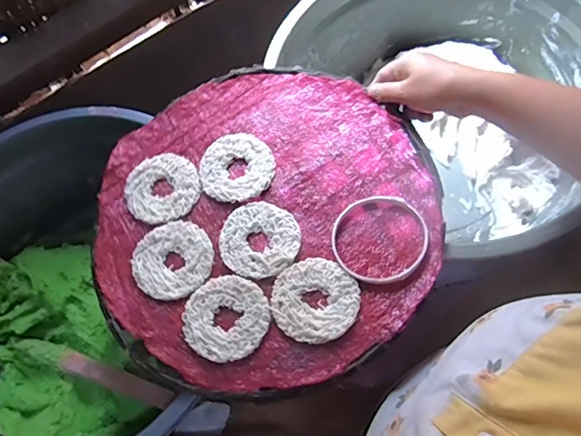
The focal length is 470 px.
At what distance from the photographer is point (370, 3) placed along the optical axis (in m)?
0.63

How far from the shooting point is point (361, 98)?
0.51 meters

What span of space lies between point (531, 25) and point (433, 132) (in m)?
0.18

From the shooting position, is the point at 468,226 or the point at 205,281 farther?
the point at 468,226

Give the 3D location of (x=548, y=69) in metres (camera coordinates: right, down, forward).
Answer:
(0.344, -0.199, 0.621)

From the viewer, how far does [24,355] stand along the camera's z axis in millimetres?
594

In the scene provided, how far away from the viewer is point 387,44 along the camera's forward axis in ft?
2.28

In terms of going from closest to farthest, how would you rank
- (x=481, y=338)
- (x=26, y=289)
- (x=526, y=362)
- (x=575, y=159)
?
(x=526, y=362), (x=481, y=338), (x=575, y=159), (x=26, y=289)

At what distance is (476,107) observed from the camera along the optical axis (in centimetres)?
42.9

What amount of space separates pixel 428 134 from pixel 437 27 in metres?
0.15

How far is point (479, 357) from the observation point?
0.32m

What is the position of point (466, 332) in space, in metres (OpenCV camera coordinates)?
(0.134, 0.087, 0.355)

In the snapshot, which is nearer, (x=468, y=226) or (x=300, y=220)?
(x=300, y=220)

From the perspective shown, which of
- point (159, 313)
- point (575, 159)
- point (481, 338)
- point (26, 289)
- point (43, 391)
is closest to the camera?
point (481, 338)

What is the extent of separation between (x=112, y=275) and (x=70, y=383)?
0.612ft

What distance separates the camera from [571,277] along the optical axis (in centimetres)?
55.0

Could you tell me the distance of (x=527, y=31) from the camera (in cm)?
62.3

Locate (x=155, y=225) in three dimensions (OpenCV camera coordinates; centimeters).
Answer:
(-14.1, 0.8, 48.7)

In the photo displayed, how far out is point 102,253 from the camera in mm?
483

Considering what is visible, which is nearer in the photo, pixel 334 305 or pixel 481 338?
pixel 481 338

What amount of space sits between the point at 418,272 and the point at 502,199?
10.48 inches

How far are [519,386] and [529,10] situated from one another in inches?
20.54

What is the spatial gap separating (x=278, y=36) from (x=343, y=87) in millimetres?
131
